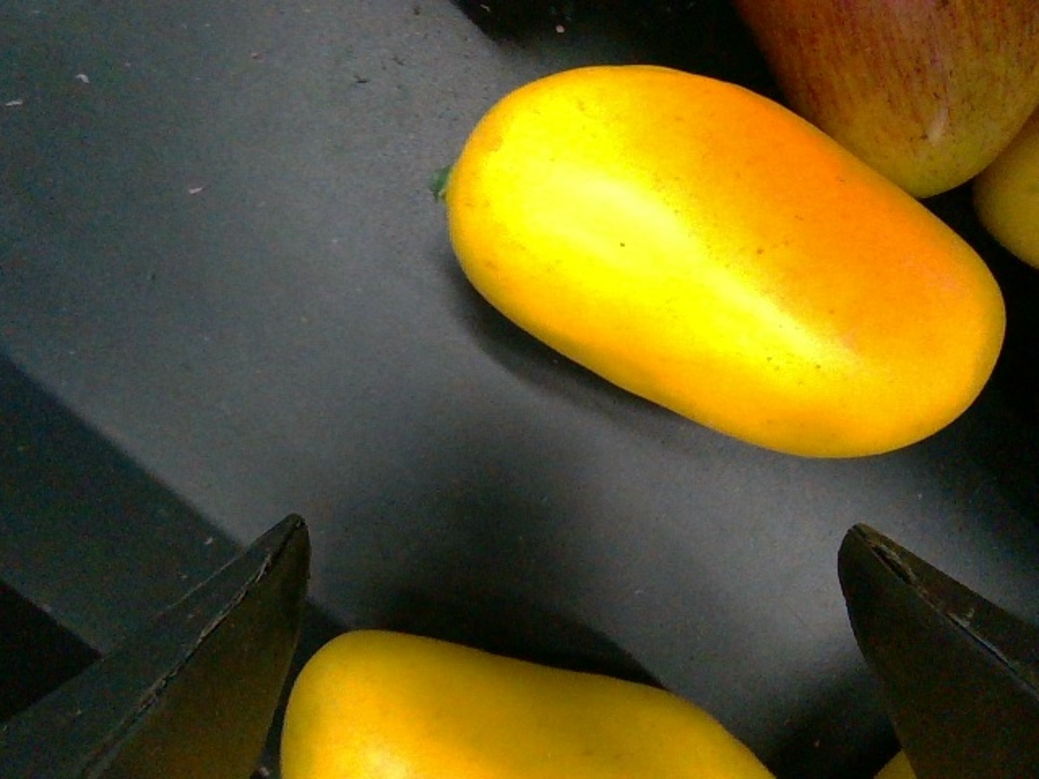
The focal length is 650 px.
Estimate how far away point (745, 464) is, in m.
0.164
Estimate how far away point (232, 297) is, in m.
0.152
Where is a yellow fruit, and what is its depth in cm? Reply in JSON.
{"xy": [661, 223], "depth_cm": 10.6}
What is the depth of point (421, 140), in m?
0.152
